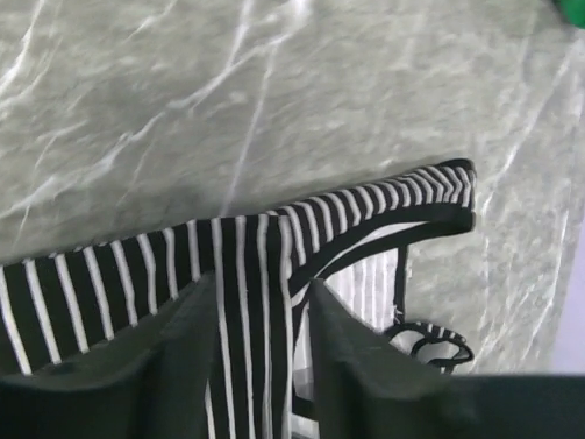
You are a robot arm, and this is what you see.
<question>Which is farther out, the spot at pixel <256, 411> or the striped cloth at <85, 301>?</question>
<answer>the spot at pixel <256, 411></answer>
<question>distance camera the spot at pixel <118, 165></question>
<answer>~18.6 cm</answer>
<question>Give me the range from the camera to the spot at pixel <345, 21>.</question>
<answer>~23.8 cm</answer>
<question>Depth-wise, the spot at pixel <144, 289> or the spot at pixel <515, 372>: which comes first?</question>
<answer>the spot at pixel <144, 289></answer>
